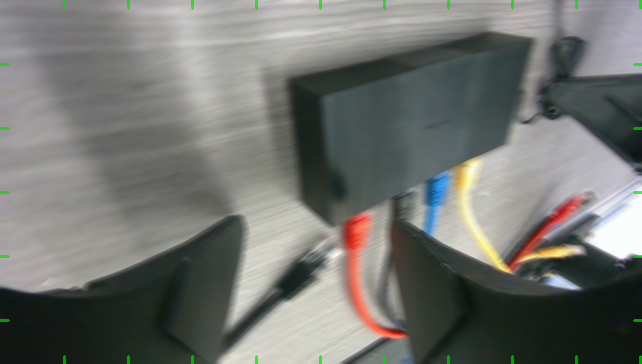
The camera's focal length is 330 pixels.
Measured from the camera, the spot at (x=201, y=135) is 0.130 m away.
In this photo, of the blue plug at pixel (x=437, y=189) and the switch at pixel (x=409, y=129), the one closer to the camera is the switch.
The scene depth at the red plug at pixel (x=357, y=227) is 0.196 m.
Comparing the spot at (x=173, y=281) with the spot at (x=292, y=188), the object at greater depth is the spot at (x=292, y=188).
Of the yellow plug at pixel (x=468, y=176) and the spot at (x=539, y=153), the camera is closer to the yellow plug at pixel (x=468, y=176).
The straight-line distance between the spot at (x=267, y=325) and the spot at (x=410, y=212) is 0.121 m.
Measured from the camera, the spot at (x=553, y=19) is 0.228 m away.
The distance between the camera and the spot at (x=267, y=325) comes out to 0.205 m.
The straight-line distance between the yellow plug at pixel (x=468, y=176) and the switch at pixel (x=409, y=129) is 0.096 m.
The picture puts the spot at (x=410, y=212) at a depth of 0.228 m.
